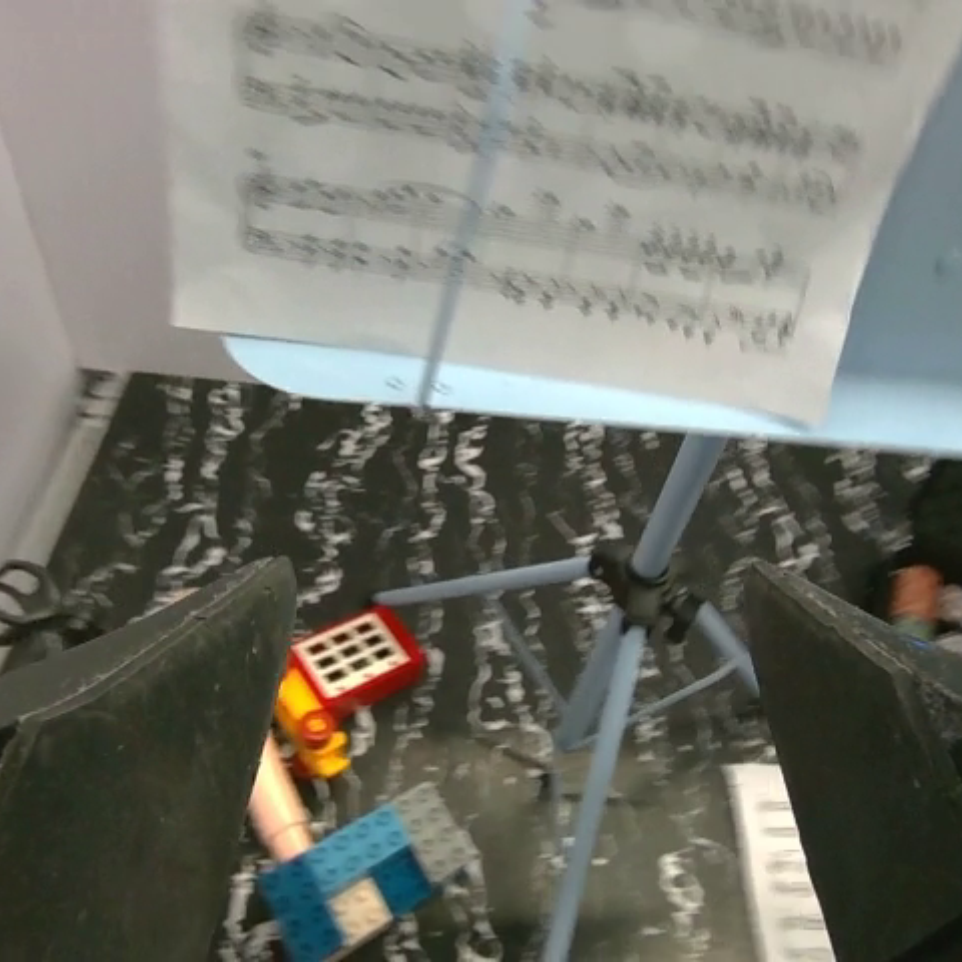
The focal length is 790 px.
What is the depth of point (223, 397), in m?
0.864
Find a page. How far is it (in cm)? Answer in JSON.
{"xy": [644, 205], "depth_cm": 23.6}
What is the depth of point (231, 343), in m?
0.242
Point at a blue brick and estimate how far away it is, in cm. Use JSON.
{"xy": [291, 890], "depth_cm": 50.9}
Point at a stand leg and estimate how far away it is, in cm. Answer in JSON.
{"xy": [616, 710], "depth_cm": 45.0}
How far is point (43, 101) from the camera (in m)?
0.652
